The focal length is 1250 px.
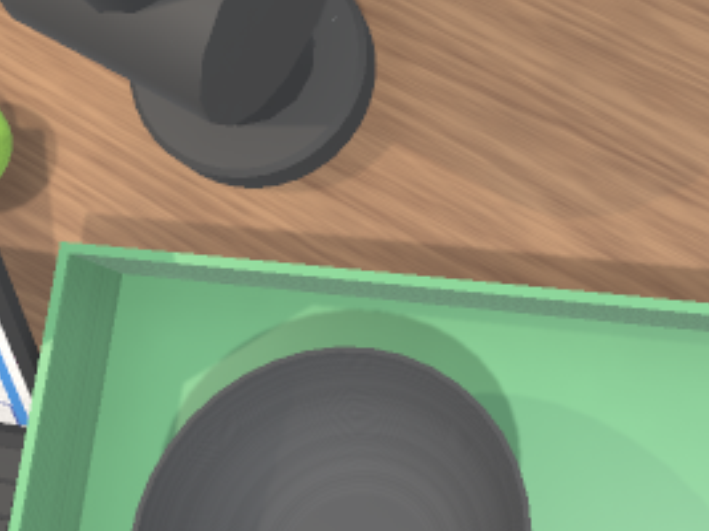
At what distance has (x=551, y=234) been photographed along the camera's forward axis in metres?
0.682

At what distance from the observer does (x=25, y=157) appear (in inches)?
29.75

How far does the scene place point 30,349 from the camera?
2.150ft

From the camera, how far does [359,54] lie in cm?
68.6

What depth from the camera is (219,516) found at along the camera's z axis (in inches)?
25.27

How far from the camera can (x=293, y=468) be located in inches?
25.76

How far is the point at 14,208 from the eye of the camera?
75.2 centimetres

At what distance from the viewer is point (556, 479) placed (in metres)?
0.659
